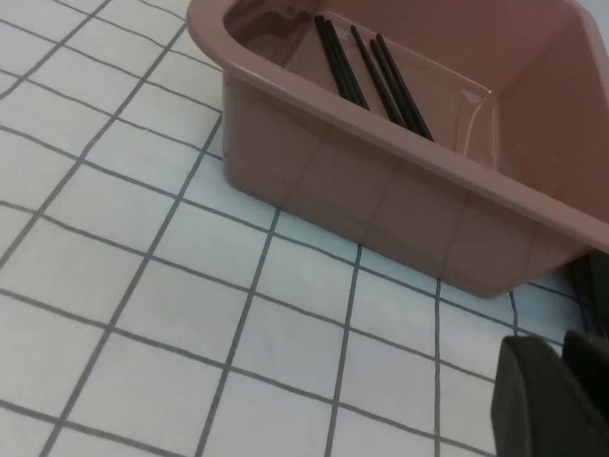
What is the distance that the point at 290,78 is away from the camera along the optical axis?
0.745 feet

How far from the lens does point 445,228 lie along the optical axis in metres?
0.274

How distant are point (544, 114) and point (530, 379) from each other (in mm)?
340

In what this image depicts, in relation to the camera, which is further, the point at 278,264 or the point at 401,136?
the point at 278,264

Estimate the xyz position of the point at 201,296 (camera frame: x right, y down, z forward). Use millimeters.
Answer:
(-45, 30, 254)

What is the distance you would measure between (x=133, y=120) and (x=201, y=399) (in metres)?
0.162

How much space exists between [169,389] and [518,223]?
6.44 inches

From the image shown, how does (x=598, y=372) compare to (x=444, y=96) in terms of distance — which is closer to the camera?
(x=598, y=372)

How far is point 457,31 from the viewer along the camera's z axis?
1.522ft

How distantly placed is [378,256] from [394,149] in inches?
3.80

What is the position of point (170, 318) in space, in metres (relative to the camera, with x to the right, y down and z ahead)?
(-0.056, 0.038, 0.241)

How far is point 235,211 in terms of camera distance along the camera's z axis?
297mm

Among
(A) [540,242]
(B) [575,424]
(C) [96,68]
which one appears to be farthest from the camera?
(C) [96,68]

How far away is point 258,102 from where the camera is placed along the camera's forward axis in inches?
9.65

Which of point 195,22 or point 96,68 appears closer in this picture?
point 195,22

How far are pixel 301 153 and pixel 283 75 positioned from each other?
0.045 metres

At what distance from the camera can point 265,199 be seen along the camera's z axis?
0.303 m

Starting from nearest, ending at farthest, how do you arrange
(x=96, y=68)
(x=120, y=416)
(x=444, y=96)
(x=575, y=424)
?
1. (x=575, y=424)
2. (x=120, y=416)
3. (x=96, y=68)
4. (x=444, y=96)

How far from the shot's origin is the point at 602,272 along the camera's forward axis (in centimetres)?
34.6

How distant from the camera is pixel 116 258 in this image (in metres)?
0.253

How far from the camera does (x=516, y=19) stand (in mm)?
445

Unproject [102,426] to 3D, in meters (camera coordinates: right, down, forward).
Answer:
(-0.071, 0.069, 0.204)

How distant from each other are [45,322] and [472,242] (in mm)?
189
